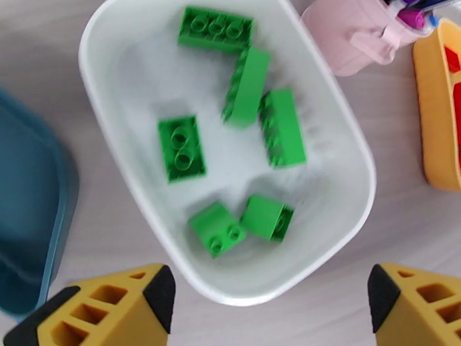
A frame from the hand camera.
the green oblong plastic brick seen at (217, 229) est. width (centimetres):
3
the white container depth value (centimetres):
21
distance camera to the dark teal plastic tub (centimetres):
17
